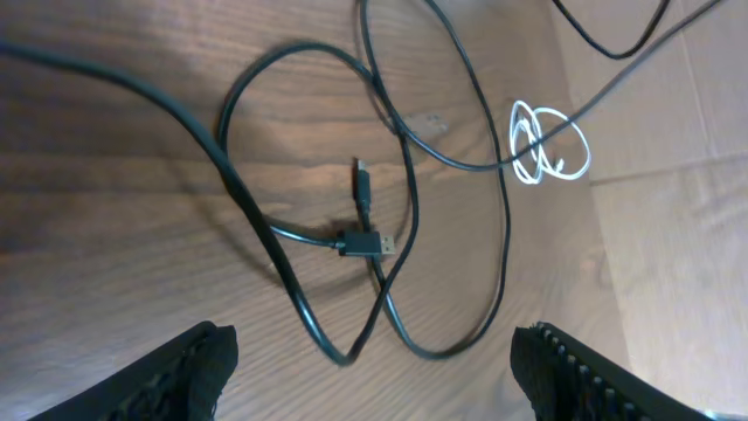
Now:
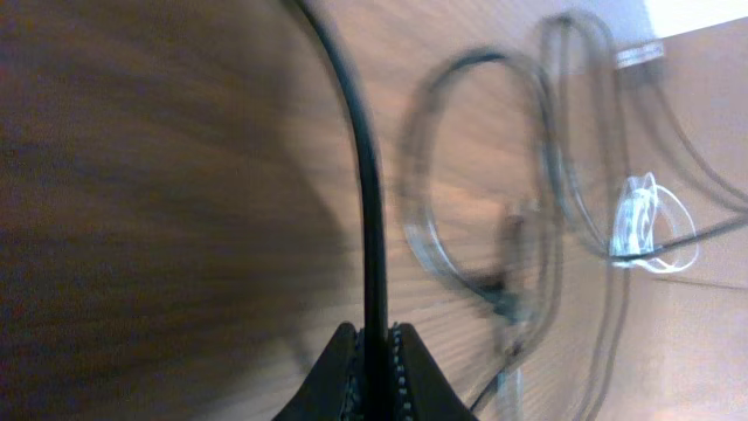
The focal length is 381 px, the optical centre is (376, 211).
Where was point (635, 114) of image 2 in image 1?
[493, 52]
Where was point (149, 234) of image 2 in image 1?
out of view
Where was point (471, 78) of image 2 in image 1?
[262, 83]
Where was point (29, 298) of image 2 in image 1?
out of view
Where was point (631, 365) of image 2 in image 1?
[559, 268]
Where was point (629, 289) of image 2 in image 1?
[534, 205]
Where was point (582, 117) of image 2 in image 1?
[417, 75]
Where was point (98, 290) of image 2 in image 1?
out of view
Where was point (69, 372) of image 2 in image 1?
out of view
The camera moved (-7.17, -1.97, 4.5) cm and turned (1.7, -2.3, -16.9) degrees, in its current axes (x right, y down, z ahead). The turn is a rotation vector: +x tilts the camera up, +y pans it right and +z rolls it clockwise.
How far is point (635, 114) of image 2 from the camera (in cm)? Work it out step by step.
Match in image 1: (493, 52)
Lens distortion: small
With the camera's turn undone = (493, 52) rotated by (-1.7, 2.3, 16.9) degrees = (548, 106)
Disparity in x = 548 - 635 = -87 px
Pixels from centre = 548 - 376 = 172 px
Depth = (focal length * move right - pixels from centre * move ahead) / disparity = (381 * (-7.17) - 172 * 4.5) / (-87) = (-2731.77 - 774) / (-87) = -3505.77 / (-87) = 40.3 cm
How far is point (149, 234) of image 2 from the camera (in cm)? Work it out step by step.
Match in image 1: out of view, so can't triangulate
Depth by eye ≈ 7.5 cm
